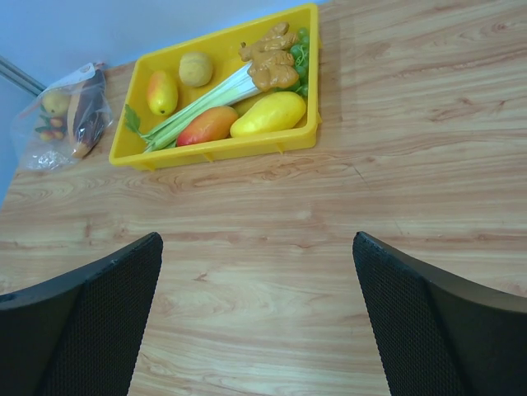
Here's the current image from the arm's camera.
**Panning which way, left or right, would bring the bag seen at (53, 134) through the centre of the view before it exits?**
left

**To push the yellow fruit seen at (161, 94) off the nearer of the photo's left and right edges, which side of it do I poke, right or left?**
right

